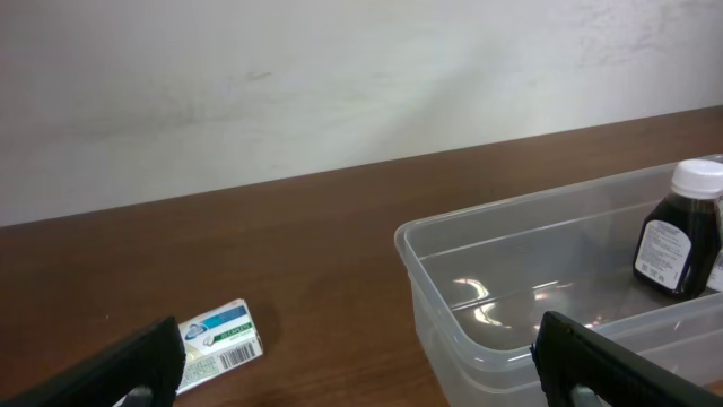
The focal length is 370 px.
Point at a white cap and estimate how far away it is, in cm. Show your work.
Pixel: (698, 173)
Opposite edges: (697, 159), (697, 198)
Span in the image = 198 − 159 = 39 px
Physical span ≈ 3.0 cm
Depth = focal length × physical span / span in the image = 370 × 3.0 / 39 = 28.5 cm
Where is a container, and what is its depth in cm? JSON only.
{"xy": [511, 259], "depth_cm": 31.5}
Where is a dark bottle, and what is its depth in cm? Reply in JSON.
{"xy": [679, 242], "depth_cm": 28.7}
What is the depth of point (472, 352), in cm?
19.0
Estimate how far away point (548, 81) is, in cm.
62.3
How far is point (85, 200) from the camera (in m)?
0.57
